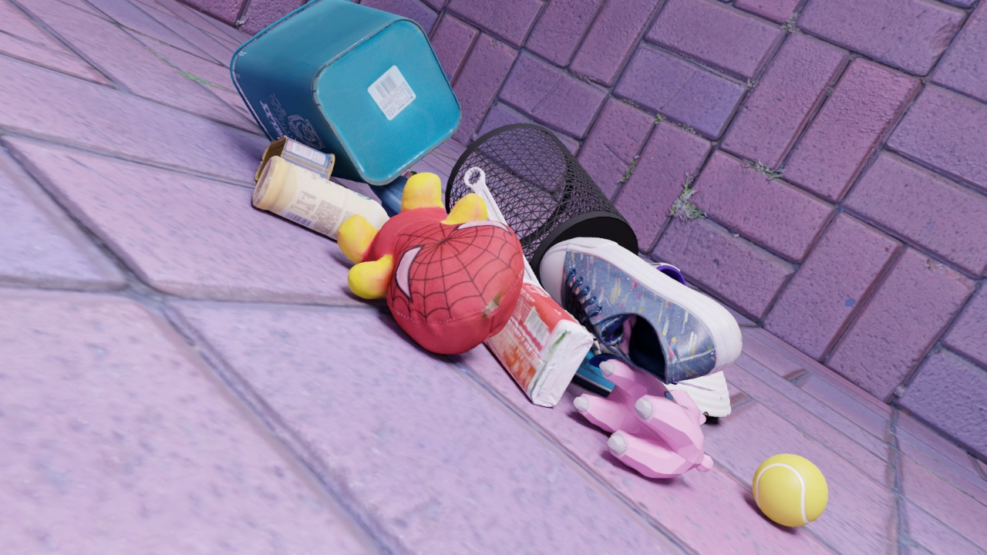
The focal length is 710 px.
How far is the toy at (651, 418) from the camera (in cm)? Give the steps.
Edge pixels: (578, 395), (707, 471)
Real size across the view ≈ 13.6 cm
Size in the image = √((707 - 578)² + (471 - 395)²) = 150 px
Depth = focal length × real size / size in the image = 710 × 13.6 / 150 = 64.4 cm
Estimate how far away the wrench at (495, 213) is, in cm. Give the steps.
Edge pixels: (469, 168), (527, 283)
Real size across the view ≈ 16.6 cm
Size in the image = √((527 - 469)² + (283 - 168)²) = 129 px
Depth = focal length × real size / size in the image = 710 × 16.6 / 129 = 91.4 cm
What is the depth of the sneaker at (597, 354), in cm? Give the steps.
Edge pixels: (677, 267), (575, 374)
Real size across the view ≈ 17.2 cm
Size in the image = √((677 - 575)² + (374 - 267)²) = 148 px
Depth = focal length × real size / size in the image = 710 × 17.2 / 148 = 82.5 cm
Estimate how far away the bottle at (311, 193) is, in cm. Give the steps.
Edge pixels: (261, 174), (380, 228)
Real size across the view ≈ 13.9 cm
Size in the image = √((380 - 261)² + (228 - 174)²) = 131 px
Depth = focal length × real size / size in the image = 710 × 13.9 / 131 = 75.3 cm
